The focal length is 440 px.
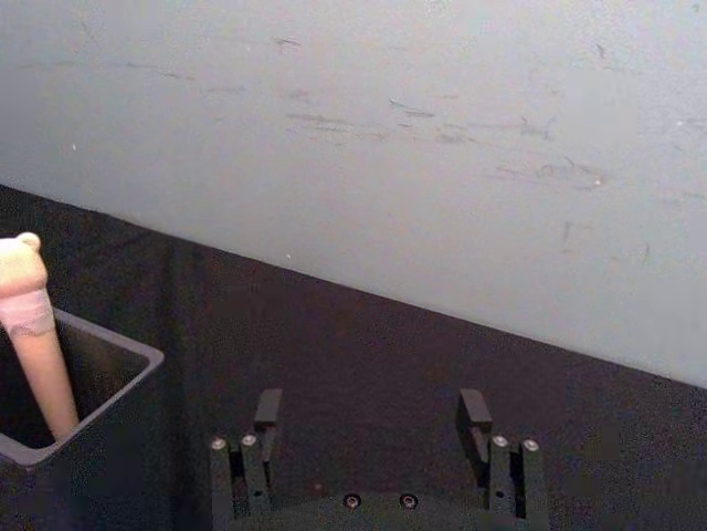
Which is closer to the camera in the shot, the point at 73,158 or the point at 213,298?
the point at 213,298

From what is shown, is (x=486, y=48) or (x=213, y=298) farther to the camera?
(x=213, y=298)

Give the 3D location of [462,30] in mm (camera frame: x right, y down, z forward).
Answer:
(84, -177, 326)

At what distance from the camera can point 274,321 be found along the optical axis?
38.3 cm

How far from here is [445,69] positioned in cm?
34.1

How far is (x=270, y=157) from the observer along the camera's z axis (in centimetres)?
42.9

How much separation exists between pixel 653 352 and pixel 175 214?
0.504 m

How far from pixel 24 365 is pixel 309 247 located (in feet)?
1.027

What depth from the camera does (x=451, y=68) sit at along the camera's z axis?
0.339 meters

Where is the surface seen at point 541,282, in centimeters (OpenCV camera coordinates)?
(17.1, 1.5, 38.8)

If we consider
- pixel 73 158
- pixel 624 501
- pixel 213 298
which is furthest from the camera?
pixel 73 158

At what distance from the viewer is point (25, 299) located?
0.151 meters

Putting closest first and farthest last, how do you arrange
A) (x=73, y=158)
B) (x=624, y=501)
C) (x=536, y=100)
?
(x=624, y=501), (x=536, y=100), (x=73, y=158)

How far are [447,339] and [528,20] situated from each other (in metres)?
0.256

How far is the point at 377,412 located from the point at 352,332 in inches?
3.43

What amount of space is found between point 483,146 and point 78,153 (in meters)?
0.461

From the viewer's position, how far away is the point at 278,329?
1.229 ft

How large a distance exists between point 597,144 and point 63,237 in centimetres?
52.5

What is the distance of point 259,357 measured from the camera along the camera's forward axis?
1.119 ft

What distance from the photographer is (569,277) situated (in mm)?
377

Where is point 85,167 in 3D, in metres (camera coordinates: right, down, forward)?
(-0.319, -0.118, 0.519)

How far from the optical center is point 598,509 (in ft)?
0.862

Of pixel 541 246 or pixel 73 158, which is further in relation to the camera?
pixel 73 158
